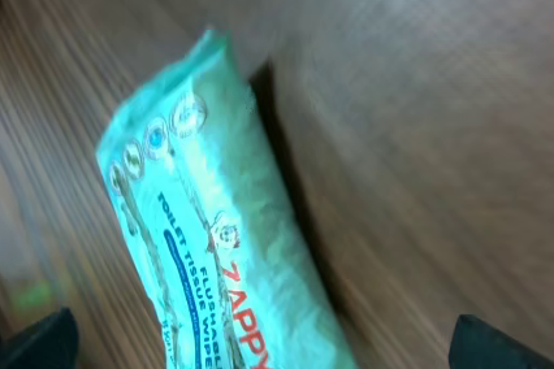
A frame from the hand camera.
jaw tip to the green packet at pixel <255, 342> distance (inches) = 1
